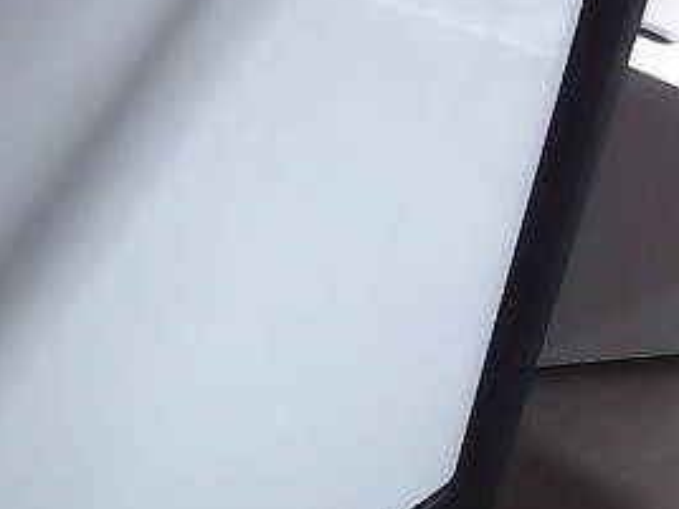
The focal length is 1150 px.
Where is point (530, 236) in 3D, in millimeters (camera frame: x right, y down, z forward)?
(107, -9, 682)

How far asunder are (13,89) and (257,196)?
0.138 metres

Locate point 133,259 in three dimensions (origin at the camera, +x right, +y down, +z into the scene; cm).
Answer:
(-7.8, 0.1, 43.3)

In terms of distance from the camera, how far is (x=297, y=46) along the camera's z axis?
45.2 cm

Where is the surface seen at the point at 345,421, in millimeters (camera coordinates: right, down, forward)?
(4, 91, 627)

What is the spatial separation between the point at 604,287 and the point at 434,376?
1.296m

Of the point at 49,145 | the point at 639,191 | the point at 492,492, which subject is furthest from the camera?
the point at 639,191

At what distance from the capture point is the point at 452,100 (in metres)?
0.556

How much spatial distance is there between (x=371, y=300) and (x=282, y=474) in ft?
0.344

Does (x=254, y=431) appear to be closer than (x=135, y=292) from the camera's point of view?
No

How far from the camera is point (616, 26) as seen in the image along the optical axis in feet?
2.020

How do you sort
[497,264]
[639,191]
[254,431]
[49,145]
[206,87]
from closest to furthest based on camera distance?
[49,145] < [206,87] < [254,431] < [497,264] < [639,191]

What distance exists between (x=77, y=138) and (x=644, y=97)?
0.867 m

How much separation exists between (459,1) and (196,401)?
0.208m

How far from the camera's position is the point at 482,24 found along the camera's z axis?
546mm

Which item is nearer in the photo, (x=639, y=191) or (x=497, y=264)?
(x=497, y=264)

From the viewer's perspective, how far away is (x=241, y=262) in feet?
1.599

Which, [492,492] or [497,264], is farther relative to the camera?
[492,492]

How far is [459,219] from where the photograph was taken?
615mm

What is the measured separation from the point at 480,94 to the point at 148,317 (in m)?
0.208

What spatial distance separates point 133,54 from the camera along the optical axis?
388 millimetres

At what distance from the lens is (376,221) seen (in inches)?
21.80

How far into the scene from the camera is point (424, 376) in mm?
672
